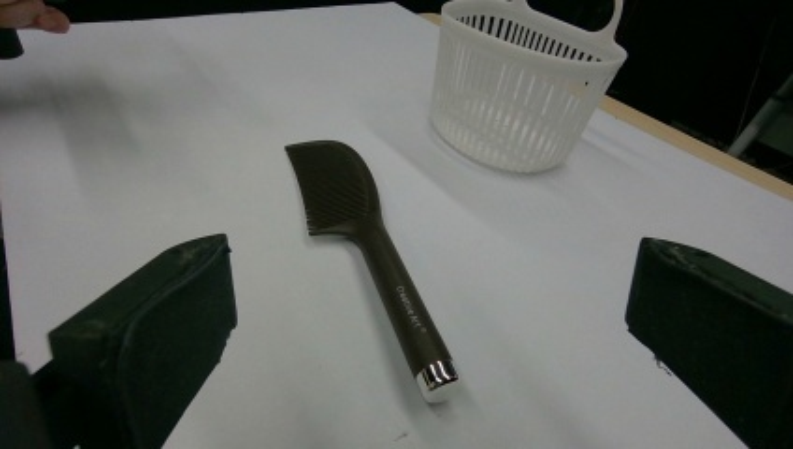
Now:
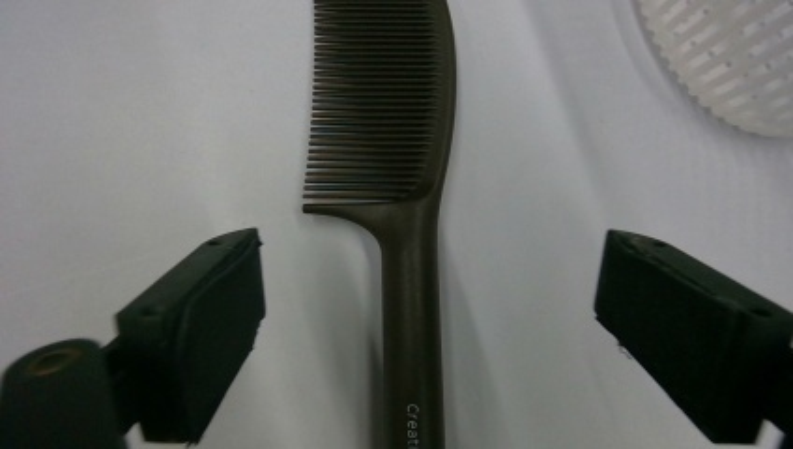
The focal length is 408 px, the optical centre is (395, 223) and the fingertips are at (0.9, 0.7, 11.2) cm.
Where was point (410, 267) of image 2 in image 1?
[376, 240]
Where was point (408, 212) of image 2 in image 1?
[366, 219]
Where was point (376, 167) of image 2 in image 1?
[342, 207]
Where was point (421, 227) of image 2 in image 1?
[376, 225]
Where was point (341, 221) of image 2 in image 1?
[329, 238]
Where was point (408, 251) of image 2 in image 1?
[374, 238]
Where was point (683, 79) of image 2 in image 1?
[479, 160]
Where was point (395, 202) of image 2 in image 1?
[357, 217]
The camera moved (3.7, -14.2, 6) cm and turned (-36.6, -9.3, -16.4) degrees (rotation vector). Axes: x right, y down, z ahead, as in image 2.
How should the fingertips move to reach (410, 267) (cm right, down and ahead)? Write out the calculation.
Same point in image 1: (376, 240)
Lens distortion: small
With the camera's turn undone = (376, 240) rotated by (36.6, 9.3, 16.4) degrees = (486, -48)
Parallax in y = -48 - 267 = -315 px
Pixels from centre = -48 - 223 = -271 px
Depth = (focal length · move down - pixels from centre · move ahead) / parallax = (408 · (-14.2) - (-271) · 6) / (-315) = (-5793.6 - (-1626)) / (-315) = -4167.6 / (-315) = 13.2 cm
Right of the camera = (x - centre x) · depth / focal length = (410 - 395) · 13.2 / 408 = 0.5 cm
Down from the camera = (y - centre y) · depth / focal length = (267 - 223) · 13.2 / 408 = 1.4 cm
From the fingertips = (right, down, depth) - fingertips = (0.5, 1.4, 13.2) - (0.9, 0.7, 11.2) = (-0.4, 0.7, 2.0) cm
Would the fingertips close on that exact spot? no
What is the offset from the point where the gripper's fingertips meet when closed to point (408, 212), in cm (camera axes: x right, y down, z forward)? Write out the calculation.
Same point in image 1: (366, 219)
Lens distortion: small
With the camera's turn undone = (366, 219) rotated by (36.6, 9.3, 16.4) degrees = (483, -83)
Parallax in y = -83 - 212 = -295 px
Pixels from centre = -83 - 223 = -306 px
Depth = (focal length · move down - pixels from centre · move ahead) / parallax = (408 · (-14.2) - (-306) · 6) / (-295) = (-5793.6 - (-1836)) / (-295) = -3957.6 / (-295) = 13.4 cm
Right of the camera = (x - centre x) · depth / focal length = (408 - 395) · 13.4 / 408 = 0.4 cm
Down from the camera = (y - centre y) · depth / focal length = (212 - 223) · 13.4 / 408 = -0.4 cm
From the fingertips = (right, down, depth) - fingertips = (0.4, -0.4, 13.4) - (0.9, 0.7, 11.2) = (-0.5, -1.1, 2.2) cm
Would the fingertips close on that exact spot? no
